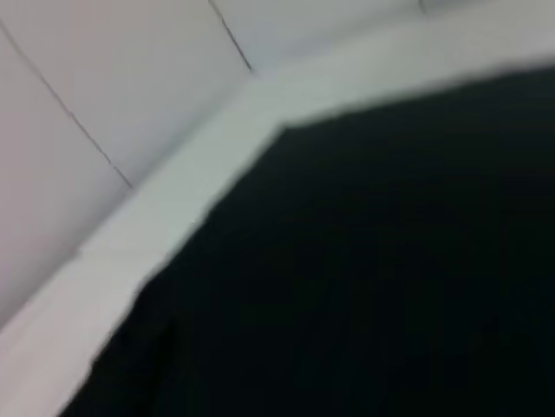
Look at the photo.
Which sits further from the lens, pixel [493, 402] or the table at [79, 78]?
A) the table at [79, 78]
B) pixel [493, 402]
A
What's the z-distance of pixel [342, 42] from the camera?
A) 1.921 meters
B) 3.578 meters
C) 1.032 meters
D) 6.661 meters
C
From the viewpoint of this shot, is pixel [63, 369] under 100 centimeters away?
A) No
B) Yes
B
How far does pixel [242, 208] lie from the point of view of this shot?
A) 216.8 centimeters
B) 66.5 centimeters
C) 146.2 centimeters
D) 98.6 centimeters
B
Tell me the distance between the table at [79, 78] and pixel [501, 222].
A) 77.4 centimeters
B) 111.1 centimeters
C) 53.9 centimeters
A
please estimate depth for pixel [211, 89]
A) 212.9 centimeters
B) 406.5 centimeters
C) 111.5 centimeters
C
